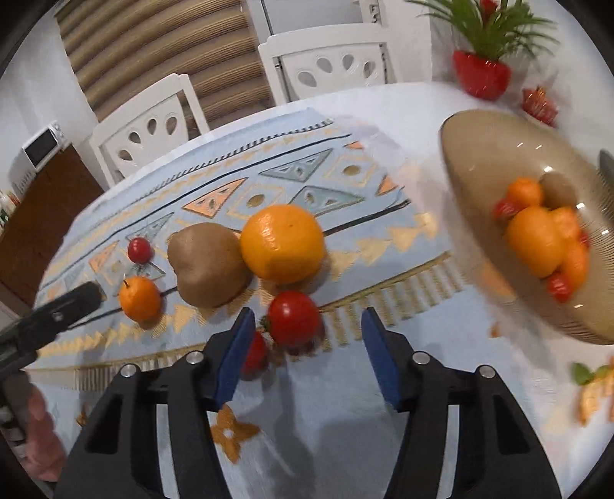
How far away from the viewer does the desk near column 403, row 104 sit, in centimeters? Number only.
35.4
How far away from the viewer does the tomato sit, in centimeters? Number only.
12.5
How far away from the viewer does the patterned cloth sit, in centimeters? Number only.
11.6
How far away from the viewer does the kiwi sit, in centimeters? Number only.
14.4
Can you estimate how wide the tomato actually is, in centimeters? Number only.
3.0
